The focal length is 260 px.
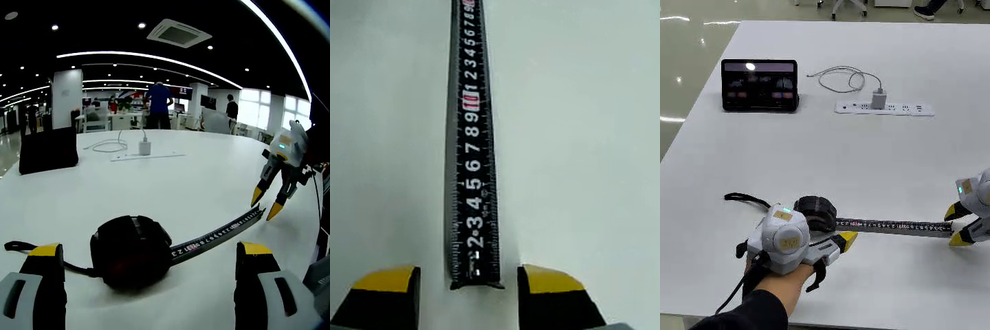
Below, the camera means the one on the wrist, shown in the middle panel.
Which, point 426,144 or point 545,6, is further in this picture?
point 545,6

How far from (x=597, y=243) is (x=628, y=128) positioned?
8.5cm

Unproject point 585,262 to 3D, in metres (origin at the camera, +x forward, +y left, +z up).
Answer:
(0.143, -0.055, -0.058)

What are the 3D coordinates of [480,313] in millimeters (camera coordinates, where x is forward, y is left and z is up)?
(128, 5, -81)

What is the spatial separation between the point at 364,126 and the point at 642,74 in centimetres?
22.2

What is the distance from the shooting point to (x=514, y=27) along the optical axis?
0.189 meters

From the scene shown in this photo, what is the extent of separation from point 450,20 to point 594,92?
0.407 feet

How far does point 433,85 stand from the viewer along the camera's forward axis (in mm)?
164

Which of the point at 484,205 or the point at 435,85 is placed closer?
the point at 484,205

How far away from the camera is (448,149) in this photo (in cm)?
14.9

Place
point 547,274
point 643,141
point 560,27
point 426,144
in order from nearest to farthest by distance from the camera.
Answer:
point 547,274 → point 426,144 → point 643,141 → point 560,27

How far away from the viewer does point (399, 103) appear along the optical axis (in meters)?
0.158

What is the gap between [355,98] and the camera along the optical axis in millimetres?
155

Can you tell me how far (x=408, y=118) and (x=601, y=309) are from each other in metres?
0.169

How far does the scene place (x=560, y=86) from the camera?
176 mm

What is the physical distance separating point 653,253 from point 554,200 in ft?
0.275

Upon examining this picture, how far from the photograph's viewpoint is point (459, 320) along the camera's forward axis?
125 millimetres

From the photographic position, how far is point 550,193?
0.500 feet

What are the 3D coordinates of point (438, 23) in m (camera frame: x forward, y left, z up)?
(0.182, 0.042, 0.112)

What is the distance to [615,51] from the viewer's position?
0.647ft

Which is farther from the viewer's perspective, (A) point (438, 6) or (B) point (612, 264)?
(A) point (438, 6)

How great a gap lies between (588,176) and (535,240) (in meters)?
0.052

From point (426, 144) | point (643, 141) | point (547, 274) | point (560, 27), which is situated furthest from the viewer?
point (560, 27)
